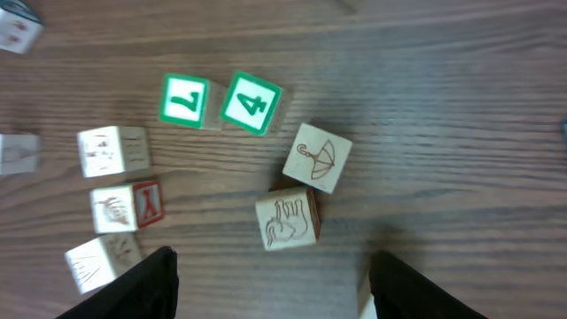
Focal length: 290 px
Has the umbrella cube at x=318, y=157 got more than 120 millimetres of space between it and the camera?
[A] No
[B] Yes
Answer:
B
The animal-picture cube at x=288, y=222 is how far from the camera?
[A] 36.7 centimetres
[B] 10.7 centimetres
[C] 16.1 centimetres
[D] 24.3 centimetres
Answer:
C
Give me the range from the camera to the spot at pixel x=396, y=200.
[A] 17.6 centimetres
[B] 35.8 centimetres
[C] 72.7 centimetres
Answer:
A
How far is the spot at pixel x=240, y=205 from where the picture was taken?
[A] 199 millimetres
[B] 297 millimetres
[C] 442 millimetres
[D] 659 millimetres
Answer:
A
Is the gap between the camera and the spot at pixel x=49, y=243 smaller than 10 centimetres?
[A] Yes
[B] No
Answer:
B
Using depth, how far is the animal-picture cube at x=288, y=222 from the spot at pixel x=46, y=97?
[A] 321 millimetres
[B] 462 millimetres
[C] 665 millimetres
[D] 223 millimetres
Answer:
D
